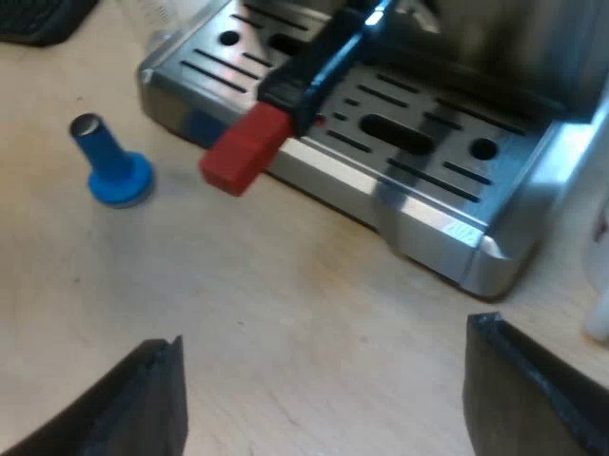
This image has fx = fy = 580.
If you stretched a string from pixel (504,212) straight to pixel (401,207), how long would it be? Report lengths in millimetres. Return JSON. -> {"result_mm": 63}
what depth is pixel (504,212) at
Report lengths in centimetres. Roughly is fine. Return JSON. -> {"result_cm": 36}
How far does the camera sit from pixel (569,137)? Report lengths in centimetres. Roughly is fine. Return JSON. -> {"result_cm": 38}
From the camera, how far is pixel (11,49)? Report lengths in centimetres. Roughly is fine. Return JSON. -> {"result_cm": 58}
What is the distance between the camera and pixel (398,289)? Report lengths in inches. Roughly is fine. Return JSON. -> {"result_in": 16}
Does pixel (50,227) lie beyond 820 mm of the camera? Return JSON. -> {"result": false}
